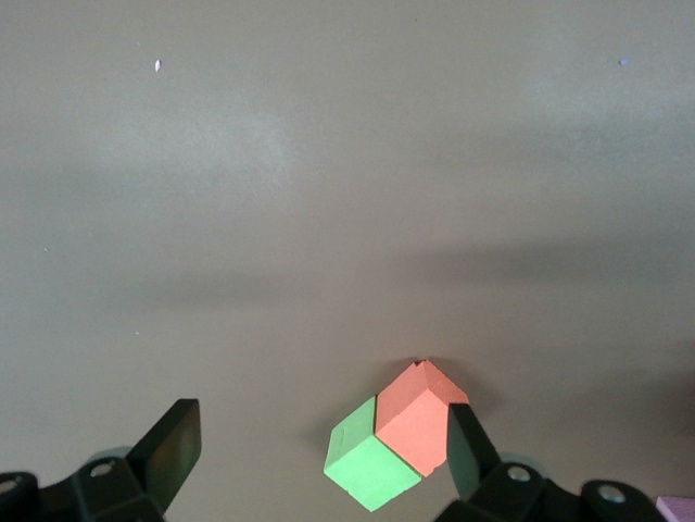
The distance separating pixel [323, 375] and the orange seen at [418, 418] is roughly 10.7 centimetres.
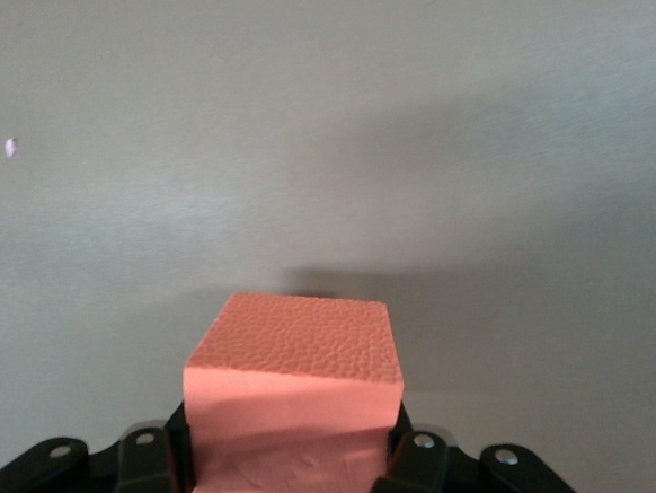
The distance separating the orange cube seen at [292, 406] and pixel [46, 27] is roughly 20.9 centimetres.
